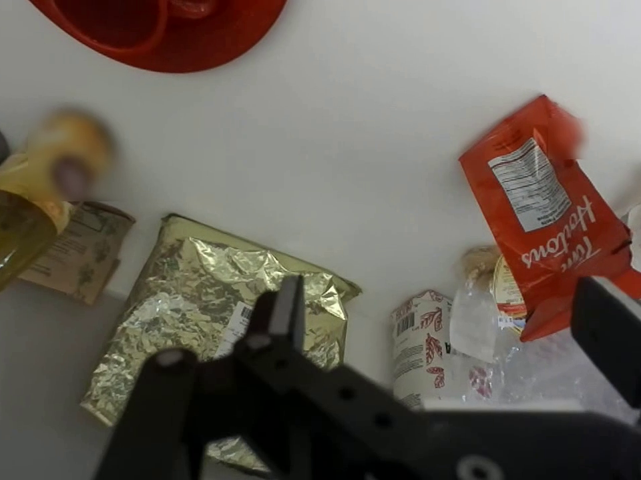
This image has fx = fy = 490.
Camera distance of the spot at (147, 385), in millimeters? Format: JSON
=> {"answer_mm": 101}
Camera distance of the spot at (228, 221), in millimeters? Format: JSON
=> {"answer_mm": 628}
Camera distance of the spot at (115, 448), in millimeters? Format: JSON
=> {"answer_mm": 86}
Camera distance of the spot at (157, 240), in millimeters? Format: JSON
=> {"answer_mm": 643}
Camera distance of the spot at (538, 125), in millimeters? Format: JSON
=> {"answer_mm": 413}
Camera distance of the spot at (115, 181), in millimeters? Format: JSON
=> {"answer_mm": 616}
